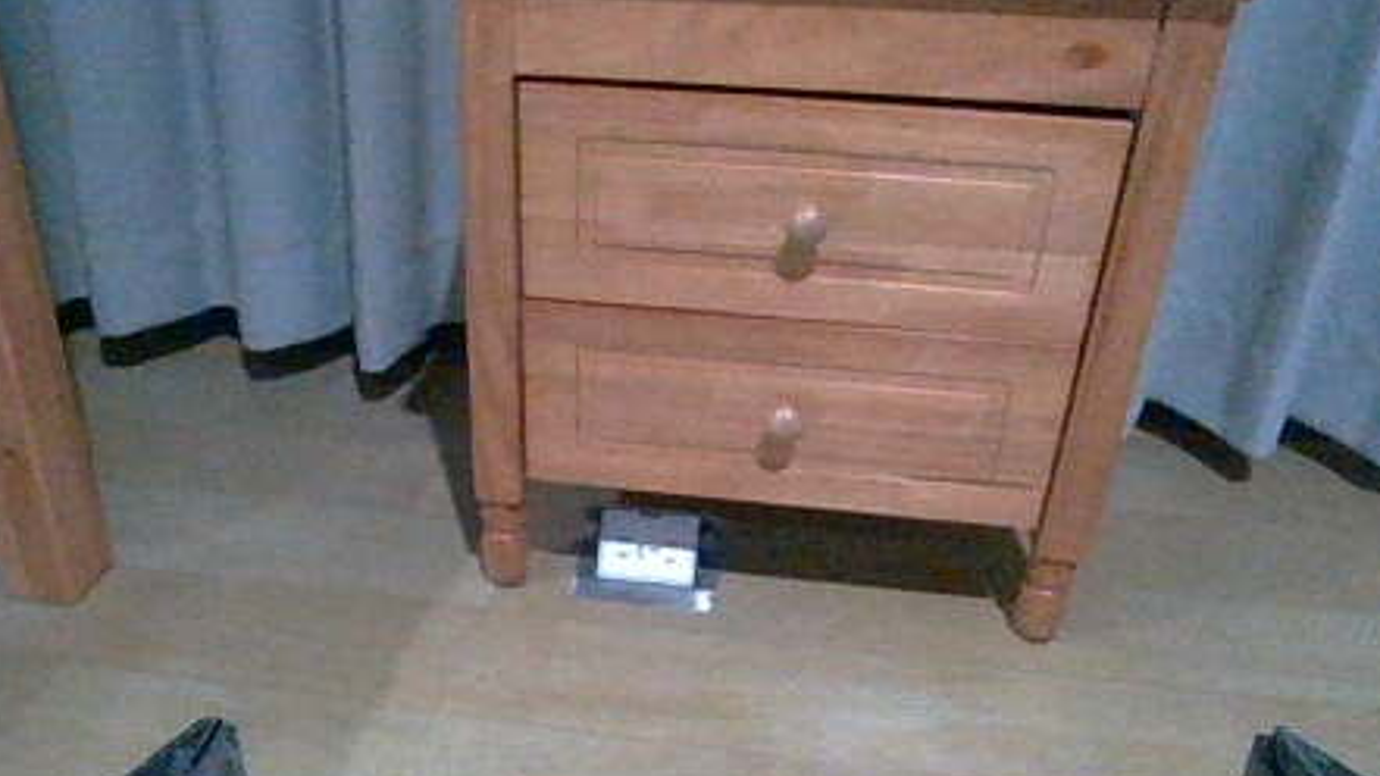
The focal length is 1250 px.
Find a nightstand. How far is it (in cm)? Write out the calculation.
Position in the image: (830, 158)
Endpoints: (471, 198), (1162, 271)
Span in the image = √((1162 − 471)² + (271 − 198)²) = 695 px
True span ≈ 42.7 cm
Distance = focal length × true span ÷ span in the image = 1250 × 42.7 ÷ 695 = 76.8 cm
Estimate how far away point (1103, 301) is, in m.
0.762
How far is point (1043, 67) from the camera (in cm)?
71.0
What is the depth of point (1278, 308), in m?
1.064
